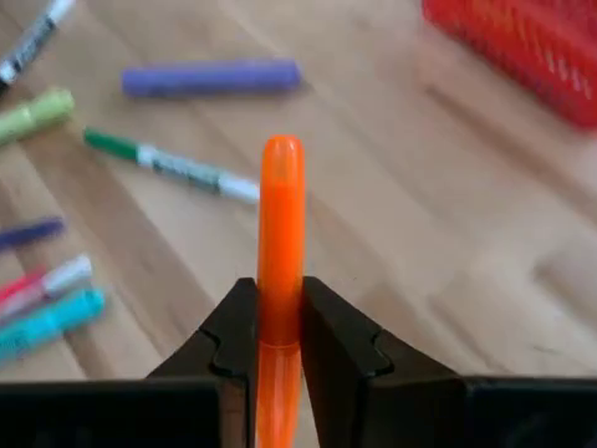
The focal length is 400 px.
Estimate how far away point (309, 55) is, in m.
0.270
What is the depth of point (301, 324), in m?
0.094
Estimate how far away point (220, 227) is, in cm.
25.1
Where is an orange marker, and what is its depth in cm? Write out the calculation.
Pixel: (280, 237)
Endpoints: (257, 290), (301, 291)
Apparent size = sqrt((301 - 257)**2 + (291 - 290)**2) = 44 px
Real size ~ 1.0 cm
Depth = focal length * real size / apparent size = 400 * 1.0 / 44 = 9.1 cm
